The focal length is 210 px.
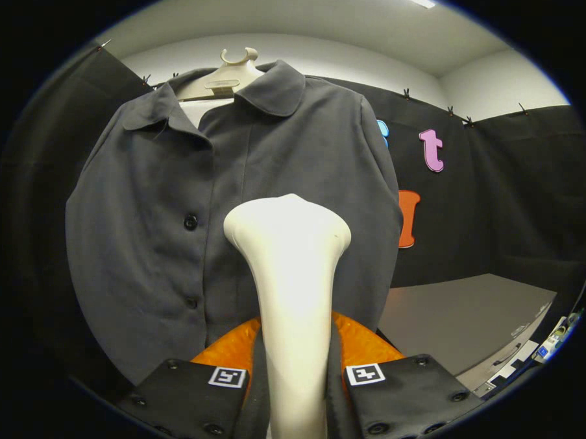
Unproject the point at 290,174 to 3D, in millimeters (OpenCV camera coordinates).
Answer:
(-3, -57, 228)

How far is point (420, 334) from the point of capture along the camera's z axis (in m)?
0.258

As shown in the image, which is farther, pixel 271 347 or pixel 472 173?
pixel 472 173

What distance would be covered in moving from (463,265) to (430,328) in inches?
44.70

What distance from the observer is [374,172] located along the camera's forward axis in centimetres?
22.9

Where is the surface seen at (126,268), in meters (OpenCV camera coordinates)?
(-0.209, 0.068, 0.199)

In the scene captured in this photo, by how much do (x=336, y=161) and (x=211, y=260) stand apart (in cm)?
18.8

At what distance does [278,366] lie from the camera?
8.2cm

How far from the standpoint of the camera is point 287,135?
0.228 m

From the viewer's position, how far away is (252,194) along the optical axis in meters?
0.220

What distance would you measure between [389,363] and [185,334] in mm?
230

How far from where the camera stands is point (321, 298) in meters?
0.112

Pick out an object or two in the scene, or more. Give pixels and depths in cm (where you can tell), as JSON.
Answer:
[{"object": "dark grey buttoned shirt", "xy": [150, 199], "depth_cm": 21.2}, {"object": "pale hanger", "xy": [227, 76]}, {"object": "white garment steamer", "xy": [291, 277], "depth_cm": 11.5}]

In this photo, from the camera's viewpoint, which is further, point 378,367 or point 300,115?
point 300,115

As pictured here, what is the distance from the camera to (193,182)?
0.705ft

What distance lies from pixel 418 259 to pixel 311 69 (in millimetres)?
1560

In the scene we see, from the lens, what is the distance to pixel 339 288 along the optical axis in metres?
0.215
